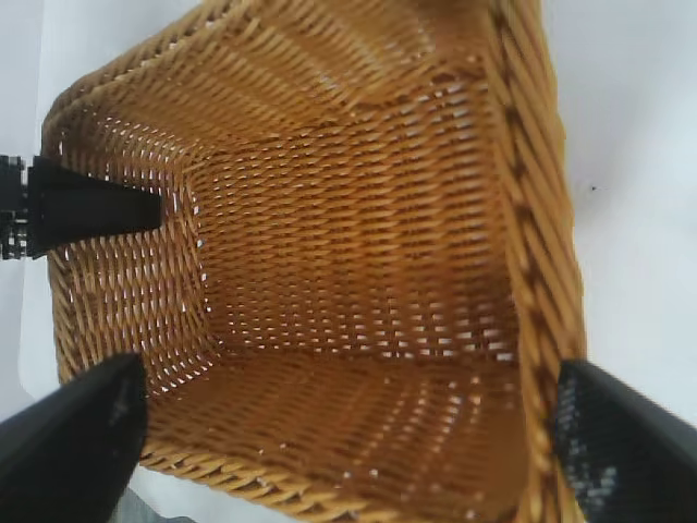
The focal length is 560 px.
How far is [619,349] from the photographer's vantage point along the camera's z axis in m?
0.271

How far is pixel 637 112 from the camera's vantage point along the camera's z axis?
273 mm

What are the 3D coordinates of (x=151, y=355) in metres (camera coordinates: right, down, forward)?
(-0.128, 0.068, 0.358)

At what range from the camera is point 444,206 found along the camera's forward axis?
0.300 m

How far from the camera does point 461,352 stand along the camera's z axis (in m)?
0.293

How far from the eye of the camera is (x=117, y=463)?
107 millimetres

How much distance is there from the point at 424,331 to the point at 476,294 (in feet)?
0.120

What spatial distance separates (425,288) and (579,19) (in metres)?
0.161

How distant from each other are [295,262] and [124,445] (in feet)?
0.824

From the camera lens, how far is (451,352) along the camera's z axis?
0.970ft

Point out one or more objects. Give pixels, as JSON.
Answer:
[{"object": "basket", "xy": [349, 218]}]

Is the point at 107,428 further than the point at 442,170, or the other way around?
the point at 442,170

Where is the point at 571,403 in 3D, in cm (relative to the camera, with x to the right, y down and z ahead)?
(4.5, 3.1, 11.4)

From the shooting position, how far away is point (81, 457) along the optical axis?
0.094 m

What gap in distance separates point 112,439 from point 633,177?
0.840ft

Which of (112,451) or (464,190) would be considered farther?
(464,190)

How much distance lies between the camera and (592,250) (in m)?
0.281
